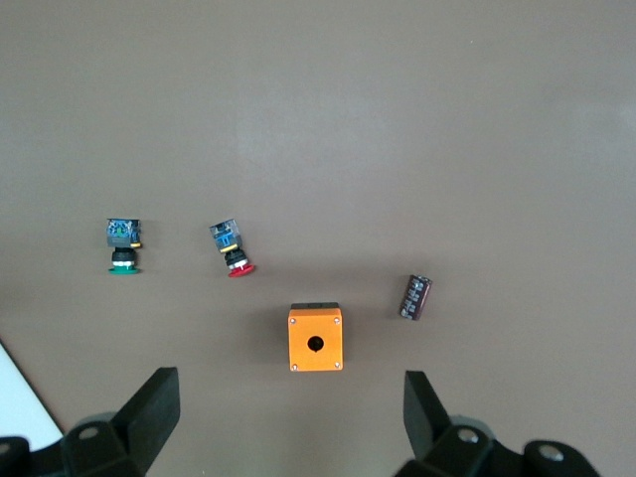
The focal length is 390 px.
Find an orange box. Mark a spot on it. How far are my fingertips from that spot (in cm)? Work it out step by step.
Where the fingertips would meet: at (295, 380), depth ≈ 16.4 cm
Orange box: at (314, 323), depth ≈ 51.6 cm
Forward = object depth − fingertip depth = 51.6 − 16.4 = 35.2 cm
Right of the fingertips ≈ 0.3 cm
Down from the fingertips ≈ 5.2 cm
Total distance = √(forward² + right² + down²) = √(35.2² + 0.3² + 5.2²) = 35.6 cm
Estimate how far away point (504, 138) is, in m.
0.546
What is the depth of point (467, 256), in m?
0.570
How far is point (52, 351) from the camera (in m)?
0.582
